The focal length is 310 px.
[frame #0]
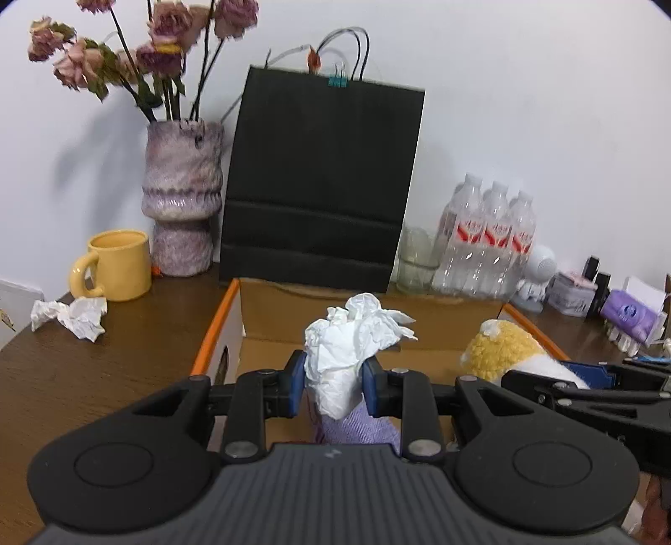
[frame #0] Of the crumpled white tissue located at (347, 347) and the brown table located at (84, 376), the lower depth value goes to the crumpled white tissue.
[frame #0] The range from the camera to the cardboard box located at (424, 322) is 35 centimetres.
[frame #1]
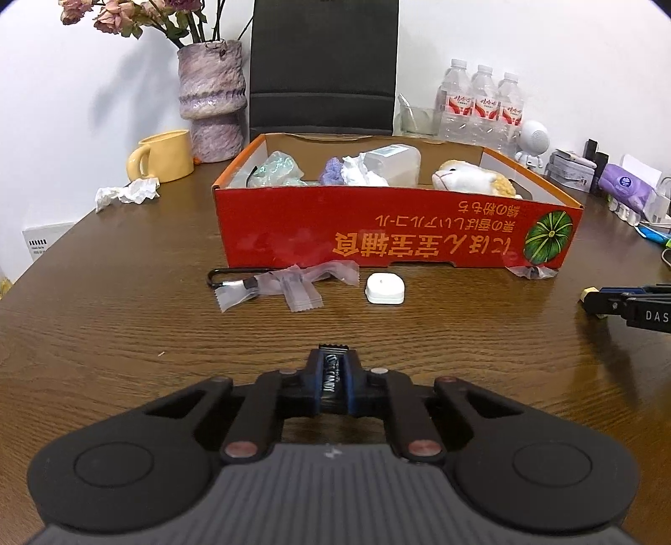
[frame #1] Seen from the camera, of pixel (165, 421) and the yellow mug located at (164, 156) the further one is the yellow mug located at (164, 156).
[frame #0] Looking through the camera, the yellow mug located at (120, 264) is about 34 centimetres away.
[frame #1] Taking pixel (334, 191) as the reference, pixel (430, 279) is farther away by 4 centimetres.
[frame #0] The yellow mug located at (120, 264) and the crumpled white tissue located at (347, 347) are 35 centimetres apart.
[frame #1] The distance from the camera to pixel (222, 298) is 22 centimetres.
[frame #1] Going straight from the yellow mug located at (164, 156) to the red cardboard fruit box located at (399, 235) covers 41 centimetres.
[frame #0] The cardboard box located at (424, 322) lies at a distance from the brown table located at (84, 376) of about 37 centimetres.
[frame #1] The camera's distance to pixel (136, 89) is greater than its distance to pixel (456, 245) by 28 centimetres.
